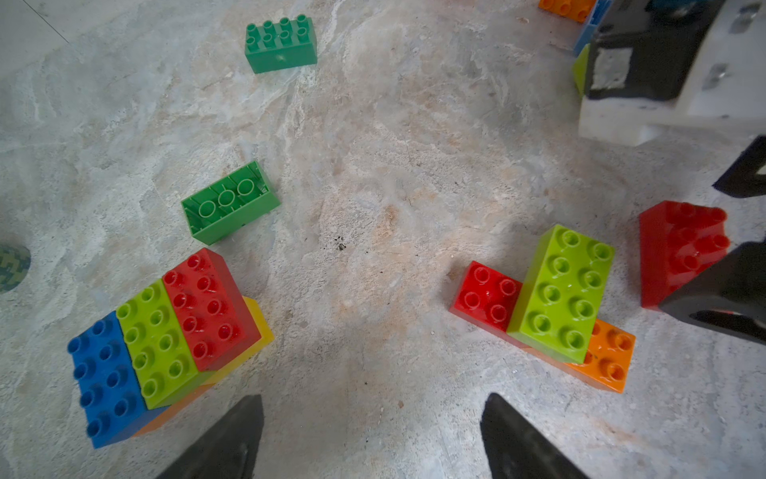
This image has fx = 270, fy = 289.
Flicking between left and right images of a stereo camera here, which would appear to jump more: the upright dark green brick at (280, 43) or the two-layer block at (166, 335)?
the two-layer block
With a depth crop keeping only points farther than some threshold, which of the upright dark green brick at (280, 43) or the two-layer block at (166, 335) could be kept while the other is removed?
the upright dark green brick
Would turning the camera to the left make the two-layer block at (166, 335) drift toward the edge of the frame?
no
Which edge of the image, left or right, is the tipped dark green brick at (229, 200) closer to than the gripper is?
left
